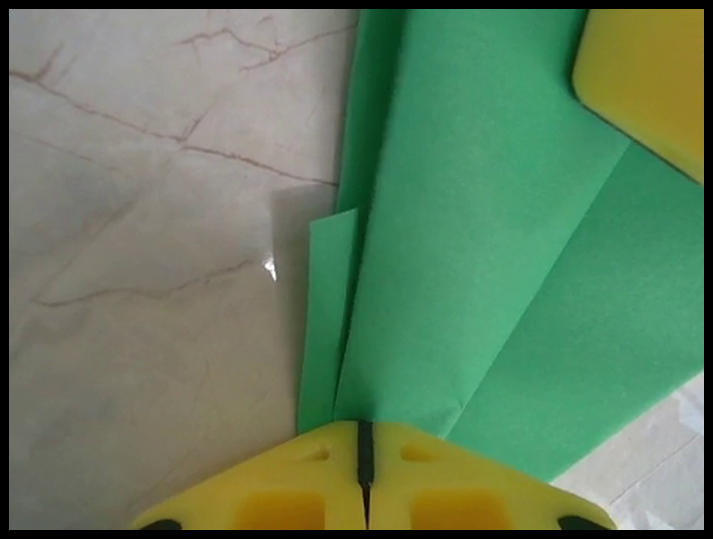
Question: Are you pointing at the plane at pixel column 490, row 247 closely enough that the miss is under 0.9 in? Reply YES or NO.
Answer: NO.

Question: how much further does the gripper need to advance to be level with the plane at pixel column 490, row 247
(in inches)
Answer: About 0.3 in.

